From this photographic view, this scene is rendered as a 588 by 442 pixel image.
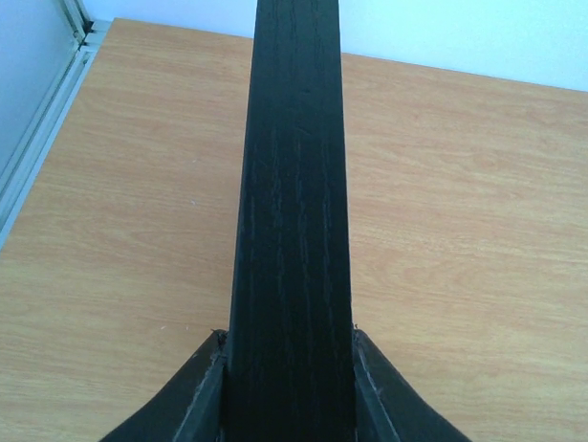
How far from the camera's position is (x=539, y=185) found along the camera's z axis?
1.743 feet

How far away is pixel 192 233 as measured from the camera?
1.465 feet

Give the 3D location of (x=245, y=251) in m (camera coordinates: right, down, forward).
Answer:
(-0.011, 0.007, 0.086)

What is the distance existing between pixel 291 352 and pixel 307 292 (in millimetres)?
13

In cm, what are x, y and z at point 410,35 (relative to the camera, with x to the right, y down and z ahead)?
(17.7, -28.0, 56.4)

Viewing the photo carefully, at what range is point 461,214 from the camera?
498mm

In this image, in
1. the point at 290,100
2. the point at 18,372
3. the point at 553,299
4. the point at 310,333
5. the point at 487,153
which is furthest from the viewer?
the point at 487,153

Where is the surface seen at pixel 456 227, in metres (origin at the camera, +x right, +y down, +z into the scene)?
(0.211, 0.008, 0.488)

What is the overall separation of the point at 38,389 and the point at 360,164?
44.9 cm

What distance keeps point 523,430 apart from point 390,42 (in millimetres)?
537

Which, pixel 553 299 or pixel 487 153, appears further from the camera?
pixel 487 153

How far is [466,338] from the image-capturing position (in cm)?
42.9

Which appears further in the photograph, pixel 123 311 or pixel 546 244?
pixel 546 244

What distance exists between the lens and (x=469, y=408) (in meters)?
0.40

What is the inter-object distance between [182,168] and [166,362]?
0.23 m

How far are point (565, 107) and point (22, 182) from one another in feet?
2.63

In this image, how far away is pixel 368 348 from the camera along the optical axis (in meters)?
0.08

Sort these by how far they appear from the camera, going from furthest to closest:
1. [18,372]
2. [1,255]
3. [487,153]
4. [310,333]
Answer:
[487,153] > [1,255] > [18,372] > [310,333]

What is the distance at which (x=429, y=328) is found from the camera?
1.409ft

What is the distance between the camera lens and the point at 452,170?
0.53 meters

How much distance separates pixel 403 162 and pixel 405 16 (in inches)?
8.40

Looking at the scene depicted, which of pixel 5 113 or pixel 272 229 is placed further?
pixel 5 113

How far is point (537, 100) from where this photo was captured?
602 mm
